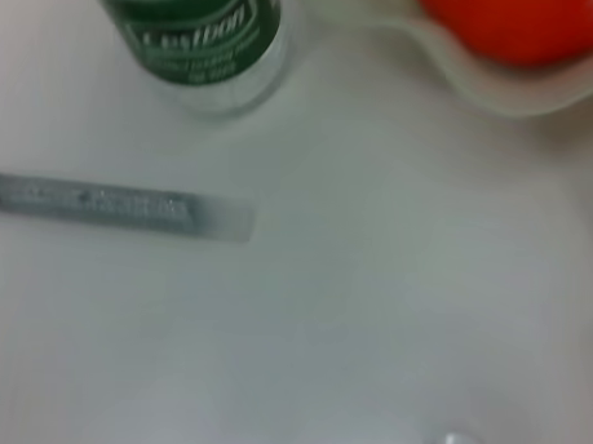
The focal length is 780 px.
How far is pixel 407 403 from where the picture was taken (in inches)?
10.35

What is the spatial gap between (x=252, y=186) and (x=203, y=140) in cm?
2.9

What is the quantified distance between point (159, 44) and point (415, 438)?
0.506ft

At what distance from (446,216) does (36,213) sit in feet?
0.51

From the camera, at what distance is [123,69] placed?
12.71 inches

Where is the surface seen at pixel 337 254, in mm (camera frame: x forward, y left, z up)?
(284, -15, -12)

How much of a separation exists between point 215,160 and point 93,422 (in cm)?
10.7

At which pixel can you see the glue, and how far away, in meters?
(87, 200), 0.294 meters

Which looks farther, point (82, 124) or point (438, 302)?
point (82, 124)

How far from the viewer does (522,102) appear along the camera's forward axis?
25.3cm

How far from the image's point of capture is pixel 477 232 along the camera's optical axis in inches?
11.05

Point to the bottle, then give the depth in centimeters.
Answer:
(209, 13), 24.5 centimeters

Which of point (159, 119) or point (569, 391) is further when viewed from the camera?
point (159, 119)

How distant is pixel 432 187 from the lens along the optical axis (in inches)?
11.37

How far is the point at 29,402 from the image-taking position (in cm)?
27.9

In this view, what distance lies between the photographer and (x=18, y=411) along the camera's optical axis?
0.912 ft

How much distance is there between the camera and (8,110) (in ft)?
1.06

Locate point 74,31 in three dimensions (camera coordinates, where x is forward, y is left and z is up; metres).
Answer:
(0.333, 0.093, 0.080)
